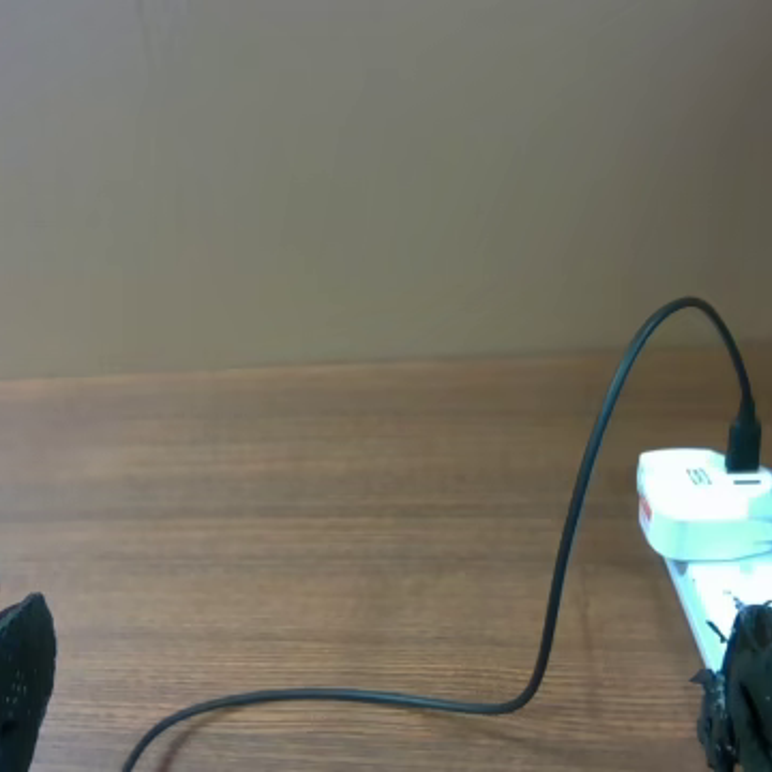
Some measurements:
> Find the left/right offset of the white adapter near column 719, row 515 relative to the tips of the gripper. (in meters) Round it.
About 0.15 m to the right.
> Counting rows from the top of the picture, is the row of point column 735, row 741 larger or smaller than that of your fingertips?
The row number is larger for point column 735, row 741.
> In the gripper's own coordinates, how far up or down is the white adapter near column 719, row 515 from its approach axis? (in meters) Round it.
The gripper should go 0.11 m down.
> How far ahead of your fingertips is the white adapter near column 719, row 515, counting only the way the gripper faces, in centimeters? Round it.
Approx. 19 cm.
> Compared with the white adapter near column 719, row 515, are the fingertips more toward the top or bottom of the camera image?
The fingertips are closer to the bottom edge than the white adapter near column 719, row 515.
